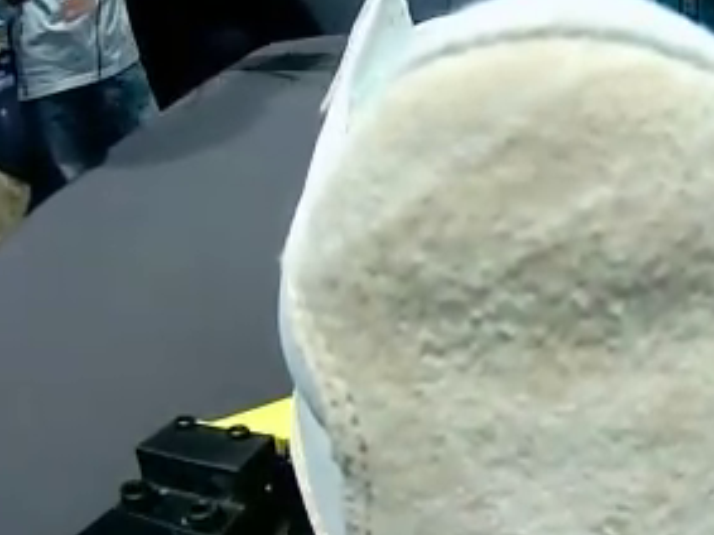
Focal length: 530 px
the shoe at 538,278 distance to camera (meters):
0.05
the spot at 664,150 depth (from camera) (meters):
0.04
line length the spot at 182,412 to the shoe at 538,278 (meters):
0.16
